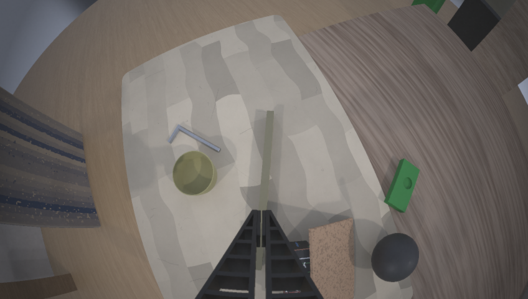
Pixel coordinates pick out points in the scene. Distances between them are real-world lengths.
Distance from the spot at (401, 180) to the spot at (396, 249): 0.106 m
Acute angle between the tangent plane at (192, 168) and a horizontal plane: 0 degrees
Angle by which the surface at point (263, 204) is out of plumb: 89 degrees
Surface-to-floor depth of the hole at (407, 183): 0.004 m
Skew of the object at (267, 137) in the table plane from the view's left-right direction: 85 degrees
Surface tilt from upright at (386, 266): 37 degrees
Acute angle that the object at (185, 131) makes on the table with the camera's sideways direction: 29 degrees
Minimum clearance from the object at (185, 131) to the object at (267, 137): 0.061 m
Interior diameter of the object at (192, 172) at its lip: 0.057 m
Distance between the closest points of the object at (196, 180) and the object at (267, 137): 0.059 m
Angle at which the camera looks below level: 74 degrees
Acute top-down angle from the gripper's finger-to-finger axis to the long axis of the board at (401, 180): 58 degrees
